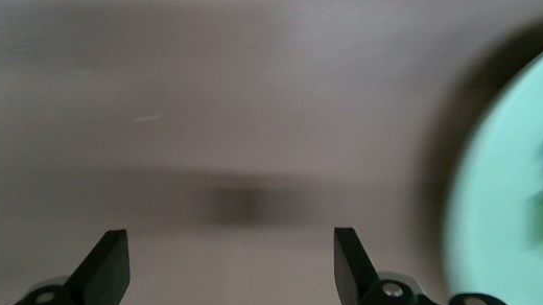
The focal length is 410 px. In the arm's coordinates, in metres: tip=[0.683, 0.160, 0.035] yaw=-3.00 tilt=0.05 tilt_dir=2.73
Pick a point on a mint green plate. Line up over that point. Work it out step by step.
Mint green plate: at (497, 257)
Going straight down, the gripper lands at: (231, 202)
Gap right in the image ≈ 0.131 m
Gap up in the image ≈ -0.028 m
Image right, in the arm's axes = (cos(yaw), sin(yaw)) = (cos(-3.00), sin(-3.00)) = (-0.990, -0.141)
Image up, in the arm's axes = (-sin(yaw), cos(yaw)) = (0.141, -0.990)
Move = gap right × image right + gap up × image up = 0.131 × (-0.990, -0.141) + (-0.028) × (0.141, -0.990) = (-0.134, 0.009) m
Target = tip + move = (0.683, 0.160) + (-0.134, 0.009) = (0.549, 0.169) m
Length of the move = √((-0.134)² + 0.009²) = 0.134 m
Lined up to begin with (within 0.02 m)? 0.134 ≥ 0.02, so no
